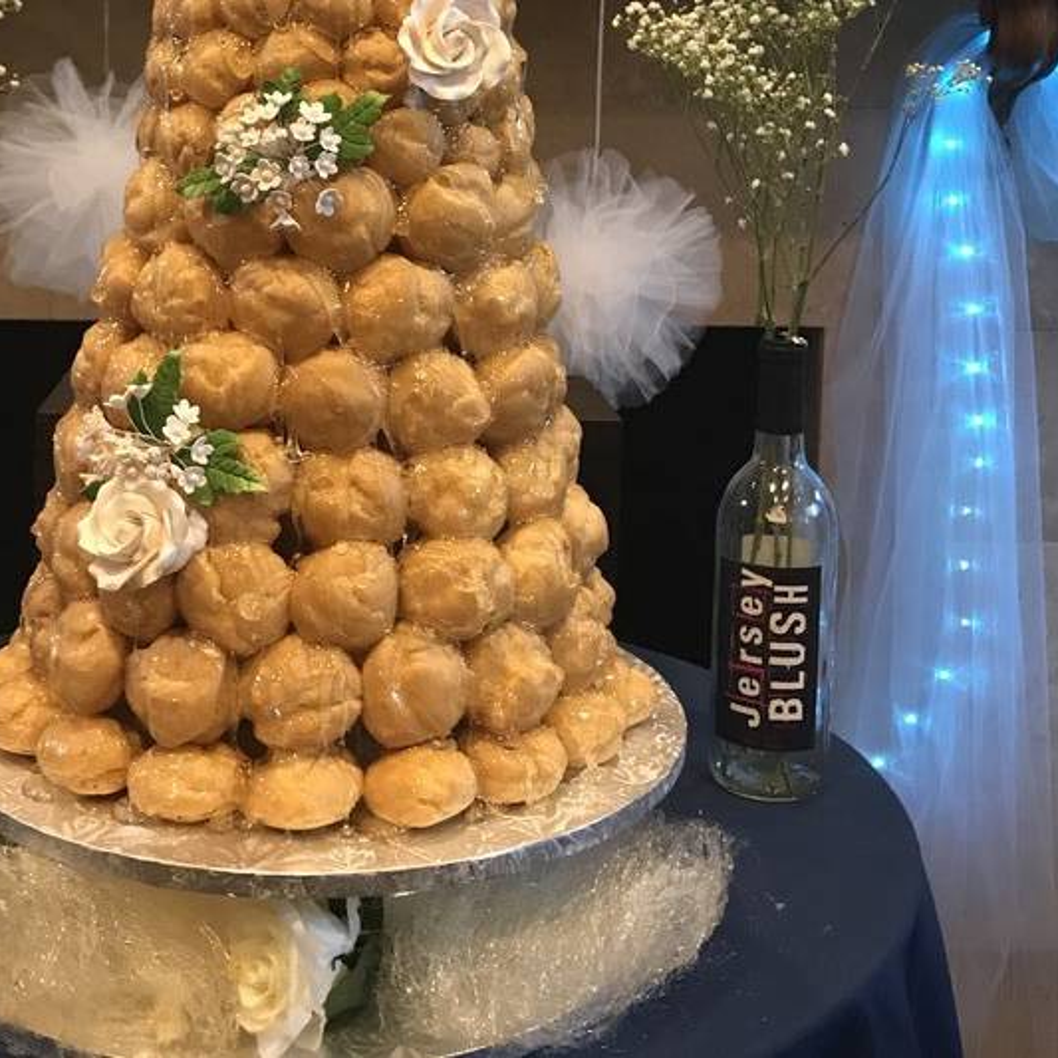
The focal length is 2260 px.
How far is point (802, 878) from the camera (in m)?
1.40
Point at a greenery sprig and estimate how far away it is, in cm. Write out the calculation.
Pixel: (284, 147)
Endpoints: (183, 195), (386, 98)
Apparent span = √((386 - 183)² + (195 - 98)²) = 225 px
Actual span ≈ 12.1 cm
Distance = focal length × actual span / apparent span = 2260 × 12.1 / 225 = 121.5 cm
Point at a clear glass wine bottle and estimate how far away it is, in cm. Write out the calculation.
Pixel: (777, 598)
Endpoints: (769, 796), (785, 336)
Apparent span = √((785 - 769)² + (796 - 336)²) = 460 px
Actual span ≈ 30.5 cm
Distance = focal length × actual span / apparent span = 2260 × 30.5 / 460 = 149.8 cm
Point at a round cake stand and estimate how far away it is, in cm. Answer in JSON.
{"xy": [306, 856], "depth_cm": 118.9}
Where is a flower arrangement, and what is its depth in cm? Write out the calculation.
Pixel: (153, 479)
Endpoints: (128, 586), (181, 354)
Apparent span = √((181 - 128)² + (586 - 354)²) = 238 px
Actual span ≈ 12.8 cm
Distance = focal length × actual span / apparent span = 2260 × 12.8 / 238 = 121.5 cm
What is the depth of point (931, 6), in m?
2.10
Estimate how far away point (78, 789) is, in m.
1.25
